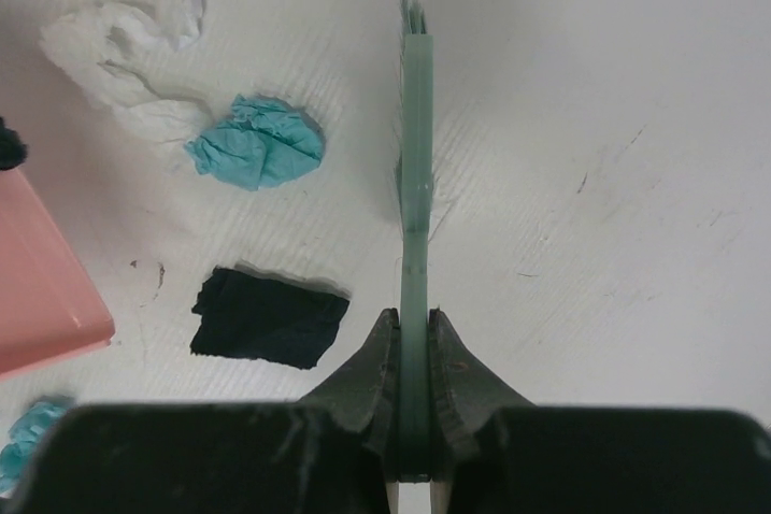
To pick up the light blue scrap at pixel (259,151), how wide is it across? Answer in inches. Round it. Write numbers in words.
two inches

What is the depth value of the pink dustpan at pixel (38,319)? Answer in inches. Round it. Write numbers in words.
nine inches

